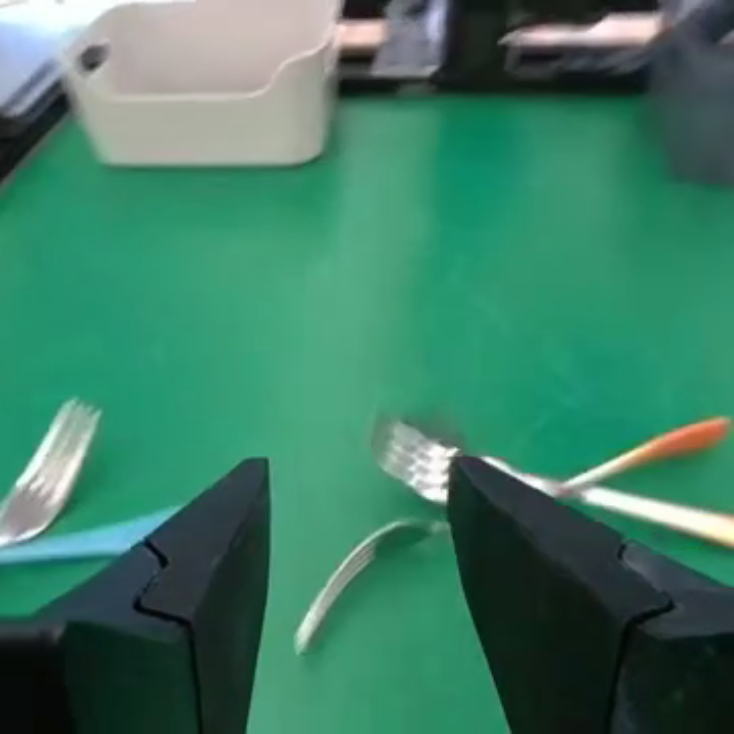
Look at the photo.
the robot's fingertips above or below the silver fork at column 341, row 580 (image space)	Above.
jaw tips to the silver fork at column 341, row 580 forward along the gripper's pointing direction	0.12 m.
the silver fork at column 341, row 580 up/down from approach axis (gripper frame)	Down 0.11 m.
